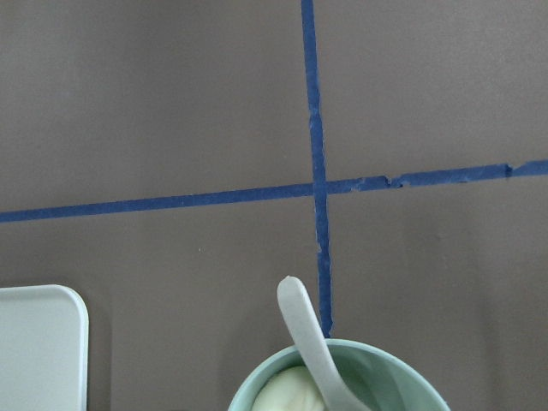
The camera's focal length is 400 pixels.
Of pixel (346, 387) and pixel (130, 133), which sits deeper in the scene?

Pixel (130, 133).

